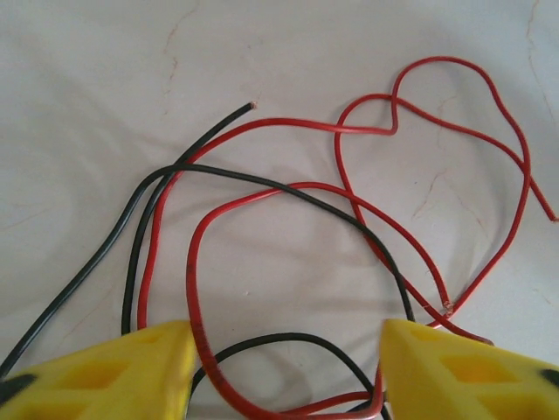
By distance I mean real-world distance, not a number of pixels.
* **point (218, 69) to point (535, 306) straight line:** 21.5 cm
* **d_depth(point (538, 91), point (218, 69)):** 7.7 cm
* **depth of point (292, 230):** 16.2 cm
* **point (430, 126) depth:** 21.2 cm
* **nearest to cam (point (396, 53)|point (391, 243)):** Point (391, 243)
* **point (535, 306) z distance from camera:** 18.7 cm
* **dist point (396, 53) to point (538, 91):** 12.4 cm
